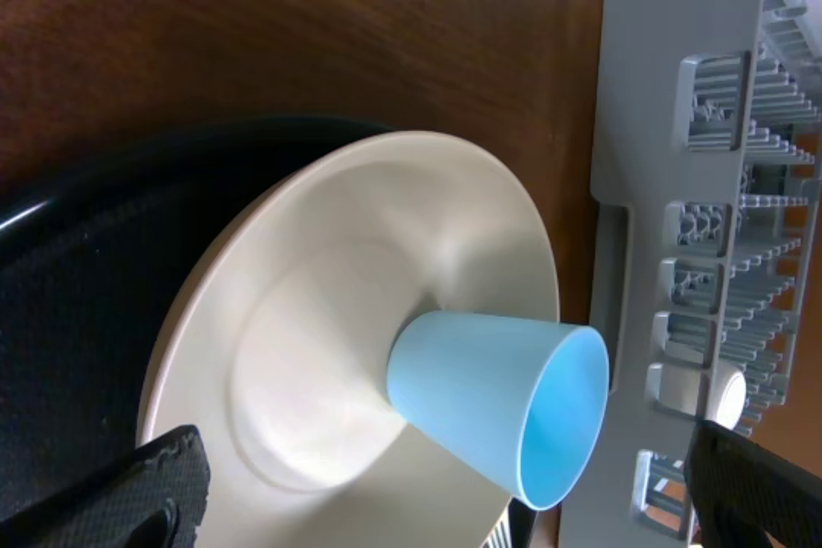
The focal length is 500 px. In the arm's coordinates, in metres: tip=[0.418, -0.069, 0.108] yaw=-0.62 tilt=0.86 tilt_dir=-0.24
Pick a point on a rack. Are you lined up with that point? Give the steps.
Rack: pixel (714, 101)
Spot straight below the gripper: (215, 334)
Error right in the picture ≈ 0.318 m
Error up in the picture ≈ 0.111 m
Picture right, in the arm's axes = (cos(yaw), sin(yaw)) = (cos(-0.62), sin(-0.62)) = (0.814, -0.581)
Picture up, in the arm's axes = (-sin(yaw), cos(yaw)) = (0.581, 0.814)
Move = error right × picture right + error up × picture up = 0.318 × (0.814, -0.581) + 0.111 × (0.581, 0.814) = (0.323, -0.094) m
Target = tip + move = (0.418, -0.069) + (0.323, -0.094) = (0.741, -0.163) m
Length of the move = √(0.323² + (-0.094)²) = 0.336 m
Lined up (within 0.02 m)? 0.336 ≥ 0.02, so no
